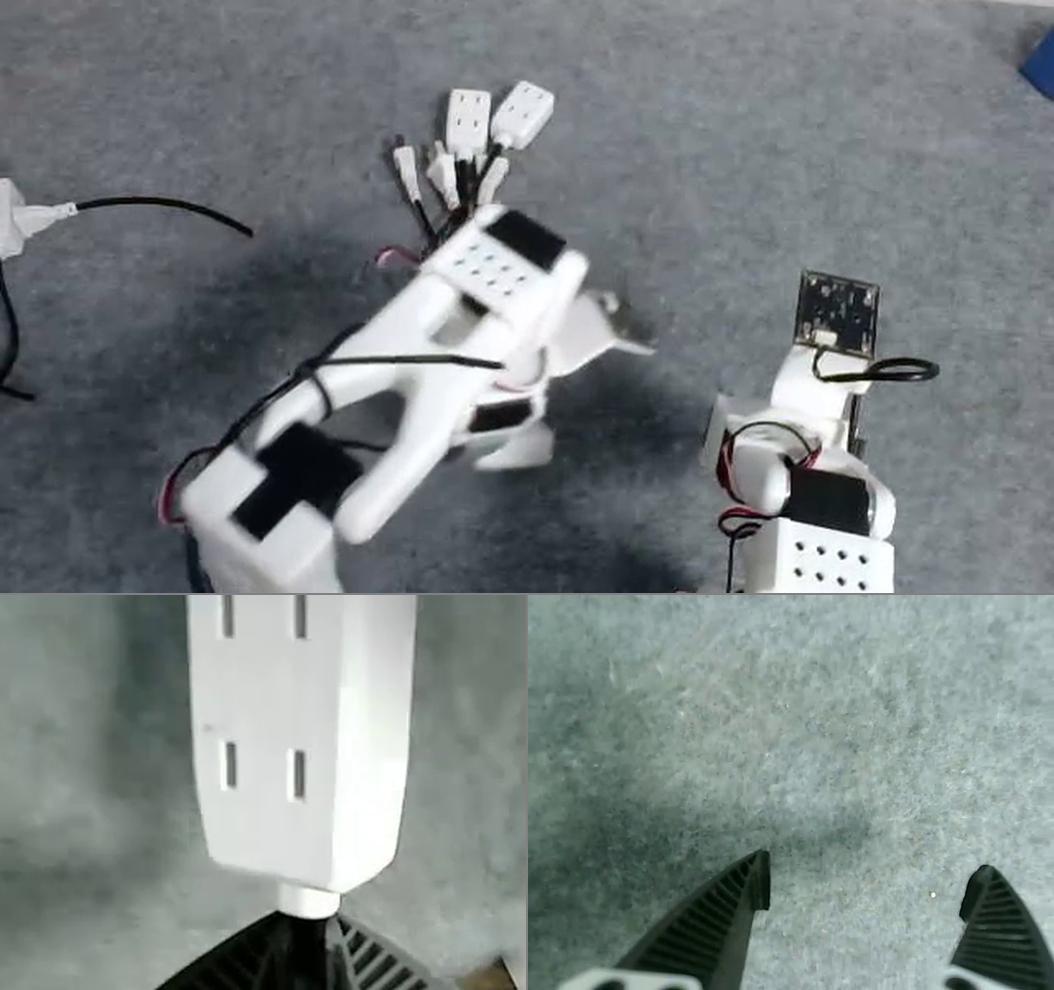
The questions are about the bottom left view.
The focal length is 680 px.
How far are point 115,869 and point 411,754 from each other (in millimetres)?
72

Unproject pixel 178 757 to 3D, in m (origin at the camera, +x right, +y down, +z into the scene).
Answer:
(-0.017, -0.007, 0.142)

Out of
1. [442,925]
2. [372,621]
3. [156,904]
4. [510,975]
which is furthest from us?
[510,975]

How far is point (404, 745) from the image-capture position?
0.108 metres

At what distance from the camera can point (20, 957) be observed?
17.1cm

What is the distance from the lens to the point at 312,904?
0.384ft

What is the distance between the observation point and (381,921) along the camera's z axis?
7.38 inches

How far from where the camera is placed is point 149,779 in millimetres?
144

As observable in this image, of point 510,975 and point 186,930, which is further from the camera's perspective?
point 510,975

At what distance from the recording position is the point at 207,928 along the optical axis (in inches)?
7.04

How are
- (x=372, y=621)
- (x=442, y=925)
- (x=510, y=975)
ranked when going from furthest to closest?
(x=510, y=975) > (x=442, y=925) > (x=372, y=621)

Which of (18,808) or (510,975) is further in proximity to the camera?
(510,975)

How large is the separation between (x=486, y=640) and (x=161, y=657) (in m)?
0.063

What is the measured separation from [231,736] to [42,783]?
0.053 meters

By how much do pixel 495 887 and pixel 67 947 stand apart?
114 mm

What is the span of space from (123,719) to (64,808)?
25 millimetres

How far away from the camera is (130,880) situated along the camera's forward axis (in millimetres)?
162

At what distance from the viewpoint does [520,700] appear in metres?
0.145

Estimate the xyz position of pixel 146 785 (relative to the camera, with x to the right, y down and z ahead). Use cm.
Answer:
(-2.4, -0.1, 14.5)

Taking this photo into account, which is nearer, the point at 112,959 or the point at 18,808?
the point at 18,808

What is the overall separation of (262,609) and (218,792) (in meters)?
0.029

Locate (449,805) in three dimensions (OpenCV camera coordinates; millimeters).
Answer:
(45, 3, 162)

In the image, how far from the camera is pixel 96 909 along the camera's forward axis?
0.166 metres
